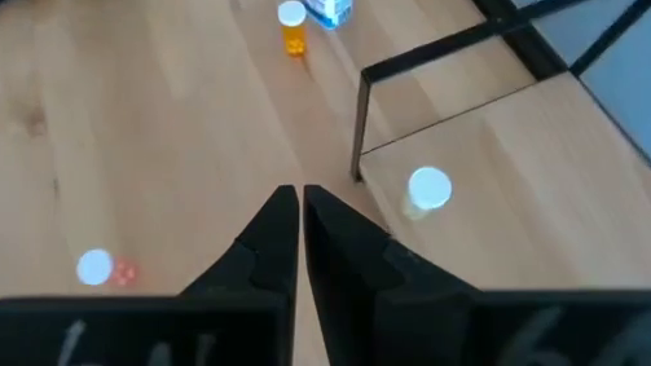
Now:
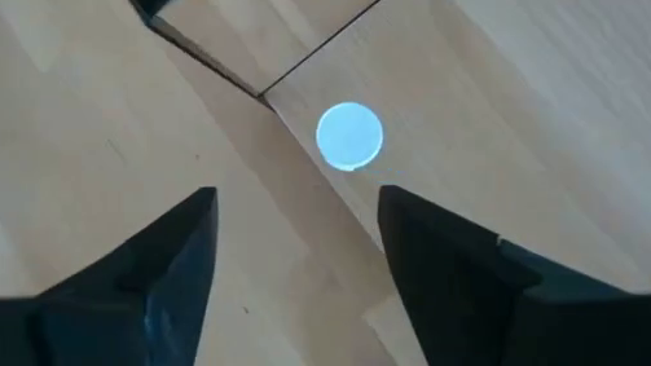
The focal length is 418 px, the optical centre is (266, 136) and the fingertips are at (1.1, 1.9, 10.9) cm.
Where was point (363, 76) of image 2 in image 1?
[427, 163]
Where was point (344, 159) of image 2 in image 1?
[429, 198]
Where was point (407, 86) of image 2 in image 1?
[455, 177]
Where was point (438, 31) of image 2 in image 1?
[481, 150]
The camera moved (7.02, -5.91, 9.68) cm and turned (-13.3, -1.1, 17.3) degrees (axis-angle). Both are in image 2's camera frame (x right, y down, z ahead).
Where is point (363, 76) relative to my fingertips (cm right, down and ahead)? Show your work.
Same point in image 1: (427, 163)
Lens distortion: small
Corrected for the turn = (427, 163) rotated by (13.3, 1.1, -17.3) degrees = (426, 14)
Parallax in x = 426 - 363 = 63 px
Pixels from centre = 426 - 266 = 160 px
Depth = (focal length * move right - pixels from centre * move ahead) / parallax = (418 * 7.02 - 160 * 9.68) / 63 = (2934.36 - 1548.8) / 63 = 1385.56 / 63 = 22.0 cm
Right of the camera = (x - centre x) * depth / focal length = (363 - 266) * 22.0 / 418 = 5.1 cm
Down from the camera = (y - centre y) * depth / focal length = (76 - 136) * 22.0 / 418 = -3.2 cm
From the fingertips = (right, down, depth) - fingertips = (5.1, -3.2, 22.0) - (1.1, 1.9, 10.9) = (4.0, -5.1, 11.1) cm
Between the fingers? no
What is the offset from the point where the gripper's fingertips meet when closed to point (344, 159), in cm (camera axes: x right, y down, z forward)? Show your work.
Same point in image 1: (429, 198)
Lens distortion: small
Corrected for the turn = (429, 198) rotated by (13.3, 1.1, -17.3) degrees = (436, 49)
Parallax in y = 49 - 159 = -110 px
Pixels from centre = 49 - 136 = -87 px
Depth = (focal length * move down - pixels from centre * move ahead) / parallax = (418 * (-5.91) - (-87) * 9.68) / (-110) = (-2470.38 - (-842.16)) / (-110) = -1628.22 / (-110) = 14.8 cm
Right of the camera = (x - centre x) * depth / focal length = (344 - 266) * 14.8 / 418 = 2.8 cm
Down from the camera = (y - centre y) * depth / focal length = (159 - 136) * 14.8 / 418 = 0.8 cm
From the fingertips = (right, down, depth) - fingertips = (2.8, 0.8, 14.8) - (1.1, 1.9, 10.9) = (1.7, -1.1, 3.9) cm
Between the fingers? no
